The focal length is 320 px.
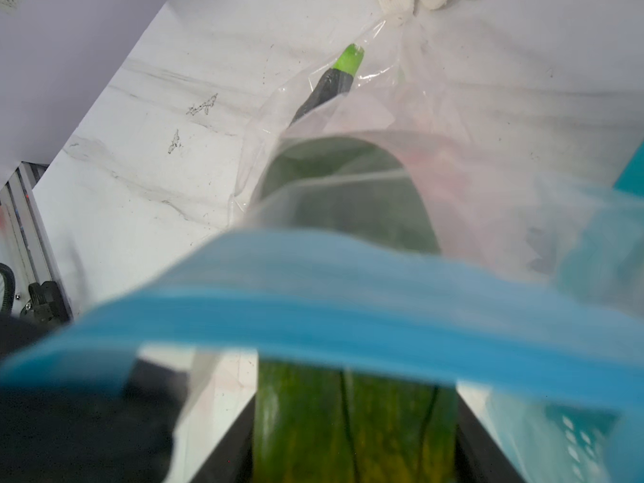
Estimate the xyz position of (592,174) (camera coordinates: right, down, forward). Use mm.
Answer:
(186, -43, 201)

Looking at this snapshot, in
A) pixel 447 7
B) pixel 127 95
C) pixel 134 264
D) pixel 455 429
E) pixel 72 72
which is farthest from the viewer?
pixel 72 72

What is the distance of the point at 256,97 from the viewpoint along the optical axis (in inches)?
13.65

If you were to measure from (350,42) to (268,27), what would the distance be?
107 mm

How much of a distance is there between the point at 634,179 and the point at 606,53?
15.6 centimetres

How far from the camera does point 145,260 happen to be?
0.40 m

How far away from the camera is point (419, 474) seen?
6.4cm

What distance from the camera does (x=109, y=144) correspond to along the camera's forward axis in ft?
1.49

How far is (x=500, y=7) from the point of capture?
23.8cm

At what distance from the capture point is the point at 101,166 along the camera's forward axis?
0.46 meters

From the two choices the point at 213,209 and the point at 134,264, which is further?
the point at 134,264

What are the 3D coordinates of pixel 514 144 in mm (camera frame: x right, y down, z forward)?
(145, -69, 226)

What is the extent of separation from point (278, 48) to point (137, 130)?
0.715 feet

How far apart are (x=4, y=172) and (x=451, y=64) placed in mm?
676

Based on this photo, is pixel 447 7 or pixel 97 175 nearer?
pixel 447 7

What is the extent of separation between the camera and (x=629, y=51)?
0.20 meters

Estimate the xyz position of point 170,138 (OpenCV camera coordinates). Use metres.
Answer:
(-0.180, -0.117, 0.401)

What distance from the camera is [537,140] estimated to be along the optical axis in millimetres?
219

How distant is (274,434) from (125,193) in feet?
1.44

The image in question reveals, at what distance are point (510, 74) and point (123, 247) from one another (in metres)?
0.45

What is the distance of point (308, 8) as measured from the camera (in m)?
0.33

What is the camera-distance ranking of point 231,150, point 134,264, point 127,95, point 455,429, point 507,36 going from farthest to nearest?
point 127,95 > point 134,264 > point 231,150 > point 507,36 > point 455,429

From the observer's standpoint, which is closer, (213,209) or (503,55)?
(503,55)
